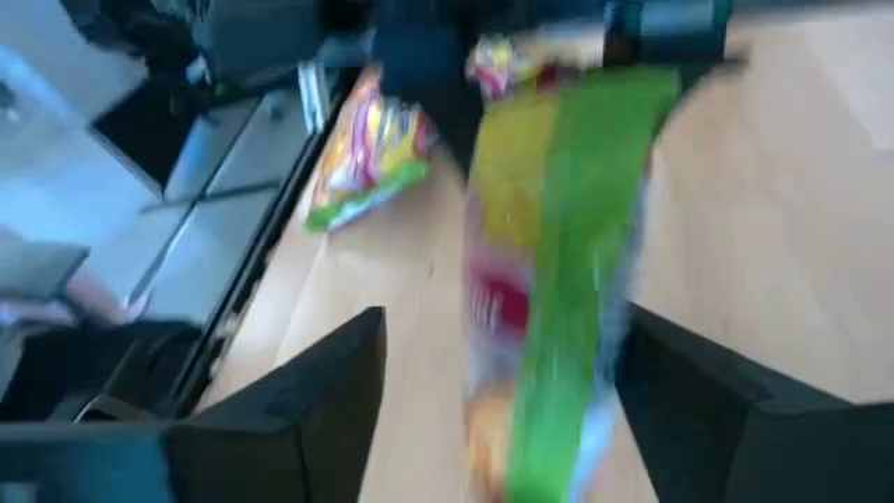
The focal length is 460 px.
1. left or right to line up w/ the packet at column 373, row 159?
left
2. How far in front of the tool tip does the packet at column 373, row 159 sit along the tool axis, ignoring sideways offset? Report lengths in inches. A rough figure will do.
8
